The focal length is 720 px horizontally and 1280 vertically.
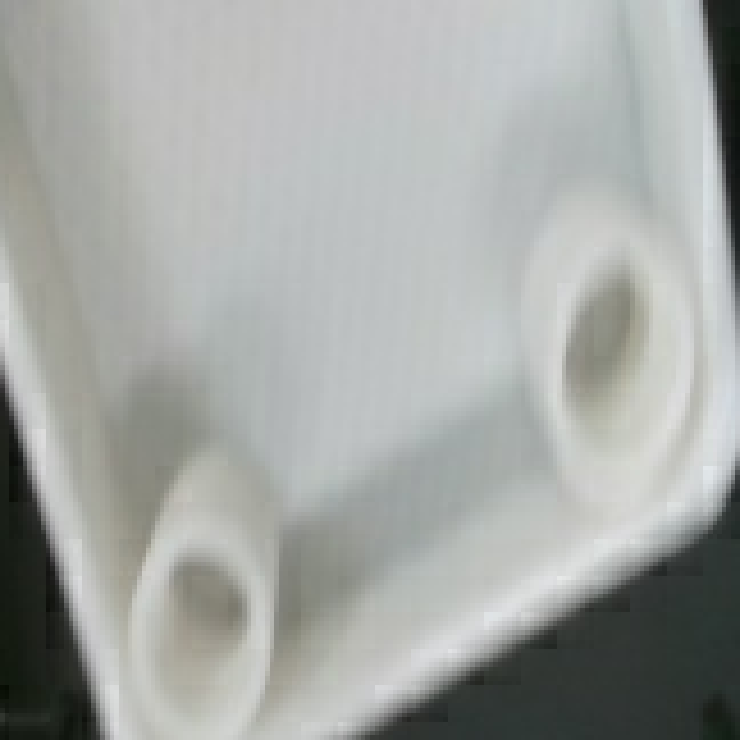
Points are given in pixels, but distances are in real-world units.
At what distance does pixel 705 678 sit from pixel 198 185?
0.534 feet

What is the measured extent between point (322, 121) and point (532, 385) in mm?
68

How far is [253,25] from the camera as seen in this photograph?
173mm

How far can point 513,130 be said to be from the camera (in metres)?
0.182

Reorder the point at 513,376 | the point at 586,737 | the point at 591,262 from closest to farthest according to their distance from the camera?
the point at 591,262
the point at 513,376
the point at 586,737

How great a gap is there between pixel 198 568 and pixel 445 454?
0.225ft

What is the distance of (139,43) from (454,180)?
0.079m

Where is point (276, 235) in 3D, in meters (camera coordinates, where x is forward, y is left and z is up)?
(0.182, 0.024, 0.019)

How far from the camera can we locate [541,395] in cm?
17.4

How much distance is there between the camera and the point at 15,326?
0.531 ft

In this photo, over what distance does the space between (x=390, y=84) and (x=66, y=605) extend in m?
0.117

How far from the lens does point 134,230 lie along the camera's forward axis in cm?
17.9

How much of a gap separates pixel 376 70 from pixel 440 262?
0.032m

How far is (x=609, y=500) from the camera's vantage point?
0.569 ft

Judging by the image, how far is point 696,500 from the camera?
0.173 meters

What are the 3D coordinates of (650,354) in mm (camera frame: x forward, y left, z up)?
(175, -67, 2)

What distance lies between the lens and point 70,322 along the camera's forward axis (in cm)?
17.9

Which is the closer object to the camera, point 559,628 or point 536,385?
point 536,385

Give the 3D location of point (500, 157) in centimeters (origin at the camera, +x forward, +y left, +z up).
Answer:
(18.3, -3.3, 3.0)

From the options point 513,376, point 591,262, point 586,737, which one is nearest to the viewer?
point 591,262

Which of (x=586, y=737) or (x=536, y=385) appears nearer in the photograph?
(x=536, y=385)

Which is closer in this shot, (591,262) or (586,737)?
(591,262)

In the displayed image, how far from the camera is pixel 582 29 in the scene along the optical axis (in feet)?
0.589
